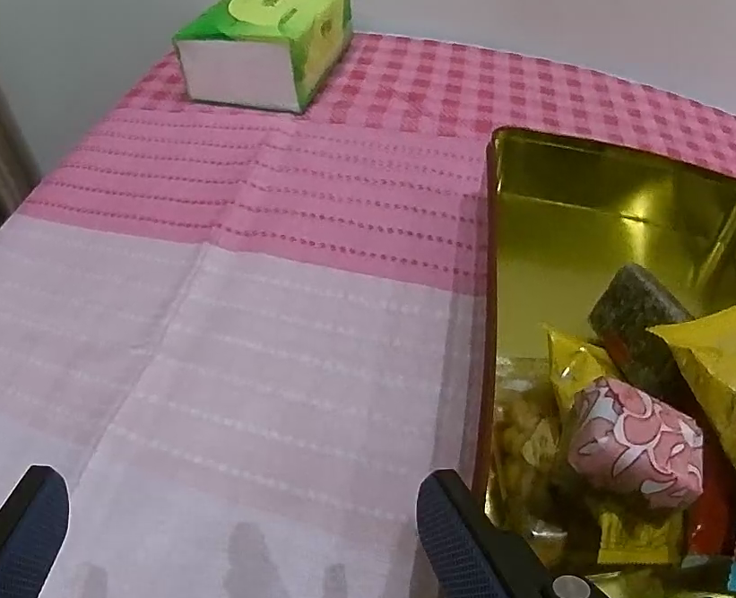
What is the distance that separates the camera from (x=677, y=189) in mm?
284

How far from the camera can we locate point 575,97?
0.407m

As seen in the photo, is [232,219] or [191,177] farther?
[191,177]

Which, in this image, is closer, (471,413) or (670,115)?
(471,413)

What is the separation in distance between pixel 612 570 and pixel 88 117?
72.9 cm

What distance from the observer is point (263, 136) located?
1.173 feet

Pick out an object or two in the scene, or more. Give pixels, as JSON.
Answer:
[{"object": "tin", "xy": [507, 275]}]

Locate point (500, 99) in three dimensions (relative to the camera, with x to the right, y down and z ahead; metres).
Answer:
(0.107, -0.150, 0.397)

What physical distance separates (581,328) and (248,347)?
16.0 cm

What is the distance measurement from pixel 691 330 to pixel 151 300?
0.810ft

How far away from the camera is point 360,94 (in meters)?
0.394

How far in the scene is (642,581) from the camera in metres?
0.178

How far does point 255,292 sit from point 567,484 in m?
0.171

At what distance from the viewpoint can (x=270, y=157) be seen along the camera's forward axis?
0.341 m

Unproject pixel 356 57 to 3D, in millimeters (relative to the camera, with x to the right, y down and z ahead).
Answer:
(-2, -203, 438)

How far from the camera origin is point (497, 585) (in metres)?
0.077

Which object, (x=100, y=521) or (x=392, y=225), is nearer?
(x=100, y=521)

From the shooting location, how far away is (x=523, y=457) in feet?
0.655
